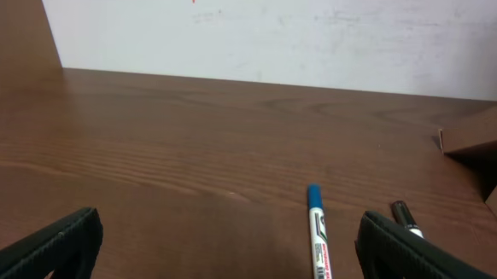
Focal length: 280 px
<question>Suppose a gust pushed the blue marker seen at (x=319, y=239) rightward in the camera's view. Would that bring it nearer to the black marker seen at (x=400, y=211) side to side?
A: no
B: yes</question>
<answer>B</answer>
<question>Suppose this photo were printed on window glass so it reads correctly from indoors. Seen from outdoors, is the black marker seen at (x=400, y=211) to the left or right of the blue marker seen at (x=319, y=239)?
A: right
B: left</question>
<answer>B</answer>
